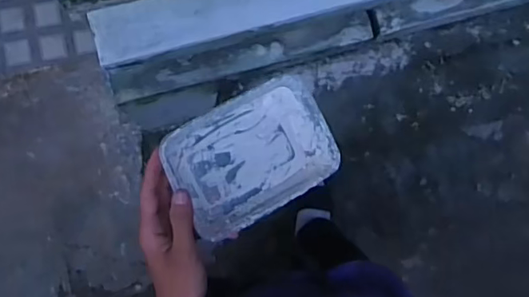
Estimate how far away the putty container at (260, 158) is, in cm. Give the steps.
Edge pixels: (170, 186), (317, 105)
Real span ≈ 17.3 cm
Span in the image = √((317 − 170)² + (186 − 105)²) = 168 px
Focal length ≈ 550 px
Distance from the camera = focal length × real span / span in the image = 550 × 17.3 / 168 = 56.6 cm
